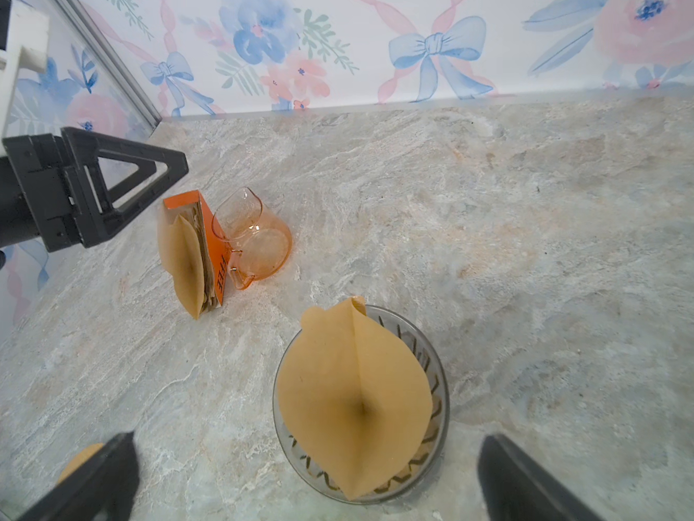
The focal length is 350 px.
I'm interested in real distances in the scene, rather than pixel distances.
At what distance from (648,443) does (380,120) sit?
1.675 feet

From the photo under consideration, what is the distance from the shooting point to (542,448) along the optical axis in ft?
1.106

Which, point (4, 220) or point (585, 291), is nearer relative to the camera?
point (4, 220)

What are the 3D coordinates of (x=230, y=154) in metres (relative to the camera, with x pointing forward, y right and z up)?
(0.677, -0.238, 0.199)

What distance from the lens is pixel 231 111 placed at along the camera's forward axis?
0.781 m

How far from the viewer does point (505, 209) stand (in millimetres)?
471

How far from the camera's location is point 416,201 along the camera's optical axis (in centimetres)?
51.0

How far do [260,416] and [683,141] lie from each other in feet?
1.926

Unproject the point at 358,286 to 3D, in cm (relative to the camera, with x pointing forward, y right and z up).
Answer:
(46.1, 1.1, -3.1)

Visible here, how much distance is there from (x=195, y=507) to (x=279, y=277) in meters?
0.269

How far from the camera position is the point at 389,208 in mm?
513

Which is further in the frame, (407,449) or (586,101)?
(586,101)

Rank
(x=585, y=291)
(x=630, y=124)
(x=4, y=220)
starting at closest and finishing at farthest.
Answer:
(x=4, y=220)
(x=585, y=291)
(x=630, y=124)

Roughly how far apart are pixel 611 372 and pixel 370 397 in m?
0.241

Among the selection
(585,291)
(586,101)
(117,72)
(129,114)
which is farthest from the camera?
(129,114)

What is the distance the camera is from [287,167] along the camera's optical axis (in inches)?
24.16

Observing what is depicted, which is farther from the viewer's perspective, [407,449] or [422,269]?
[422,269]

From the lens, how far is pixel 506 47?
0.543 meters

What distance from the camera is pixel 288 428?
0.691 feet

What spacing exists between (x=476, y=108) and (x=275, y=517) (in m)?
0.584

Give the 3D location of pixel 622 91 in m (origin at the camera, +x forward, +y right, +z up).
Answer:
(0.525, 0.376, 0.220)

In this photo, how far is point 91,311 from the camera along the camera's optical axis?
54.7 centimetres

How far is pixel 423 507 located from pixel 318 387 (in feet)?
0.563
